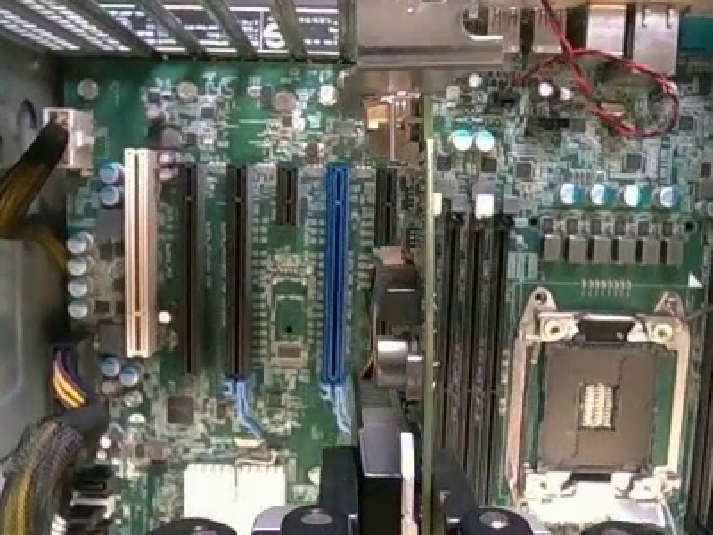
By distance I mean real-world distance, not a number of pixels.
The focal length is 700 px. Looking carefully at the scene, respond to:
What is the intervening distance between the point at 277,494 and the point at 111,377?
0.09m

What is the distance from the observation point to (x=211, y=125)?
0.966ft

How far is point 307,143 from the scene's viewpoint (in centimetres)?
29.5

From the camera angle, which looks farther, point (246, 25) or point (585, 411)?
point (585, 411)

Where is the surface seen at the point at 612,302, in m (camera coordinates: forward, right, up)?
(0.302, 0.109, -0.015)

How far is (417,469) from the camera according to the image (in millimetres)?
140

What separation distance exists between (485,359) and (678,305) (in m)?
0.09

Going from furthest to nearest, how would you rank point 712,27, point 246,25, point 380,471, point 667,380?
point 667,380
point 712,27
point 246,25
point 380,471

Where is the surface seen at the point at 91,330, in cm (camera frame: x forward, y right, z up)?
(30.0, -11.5, -2.8)

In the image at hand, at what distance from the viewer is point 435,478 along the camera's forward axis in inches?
5.38

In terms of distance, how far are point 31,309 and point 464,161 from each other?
7.44 inches

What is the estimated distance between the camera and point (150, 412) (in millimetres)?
306

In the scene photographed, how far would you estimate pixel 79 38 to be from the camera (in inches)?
10.06

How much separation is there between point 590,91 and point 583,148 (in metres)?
0.02

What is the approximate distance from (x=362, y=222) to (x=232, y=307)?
65 mm

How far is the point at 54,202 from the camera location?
292 mm

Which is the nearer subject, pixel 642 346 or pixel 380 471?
pixel 380 471

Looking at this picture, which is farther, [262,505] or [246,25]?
[262,505]

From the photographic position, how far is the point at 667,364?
0.31 m

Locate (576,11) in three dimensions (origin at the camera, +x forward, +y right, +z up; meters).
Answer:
(0.270, 0.084, 0.097)

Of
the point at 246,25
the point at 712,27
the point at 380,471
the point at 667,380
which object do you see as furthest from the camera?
the point at 667,380

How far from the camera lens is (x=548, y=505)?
0.993 ft

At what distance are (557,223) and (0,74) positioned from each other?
0.23 m
